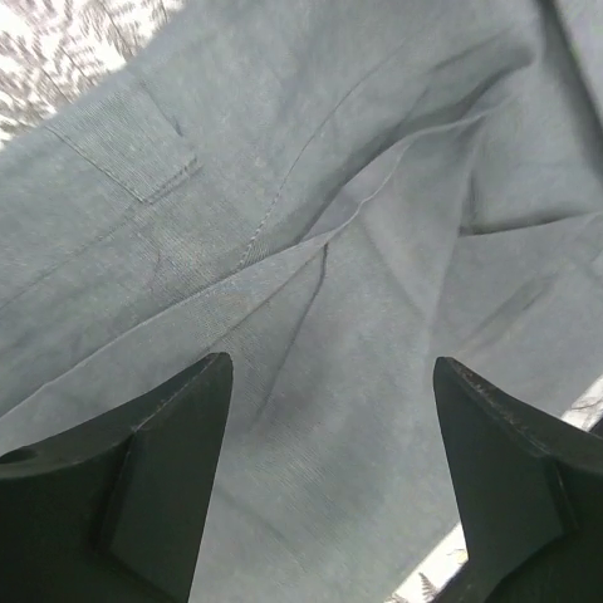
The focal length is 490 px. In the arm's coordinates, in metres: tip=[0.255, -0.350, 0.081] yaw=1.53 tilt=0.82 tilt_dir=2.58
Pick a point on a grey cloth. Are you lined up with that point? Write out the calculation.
Grey cloth: pixel (336, 194)
Going straight down, the gripper lands at: (265, 326)
Gap right in the image ≈ 0.031 m
Gap up in the image ≈ 0.053 m
Image right, in the arm's axes = (cos(yaw), sin(yaw)) = (cos(1.53), sin(1.53)) = (0.041, 0.999)
Image up, in the arm's axes = (-sin(yaw), cos(yaw)) = (-0.999, 0.041)
Move = gap right × image right + gap up × image up = 0.031 × (0.041, 0.999) + 0.053 × (-0.999, 0.041) = (-0.052, 0.033) m
Target = tip + move = (0.255, -0.350) + (-0.052, 0.033) = (0.203, -0.317) m
Length of the move = √((-0.052)² + 0.033²) = 0.062 m
Lined up (within 0.02 m)? 0.062 ≥ 0.02, so no
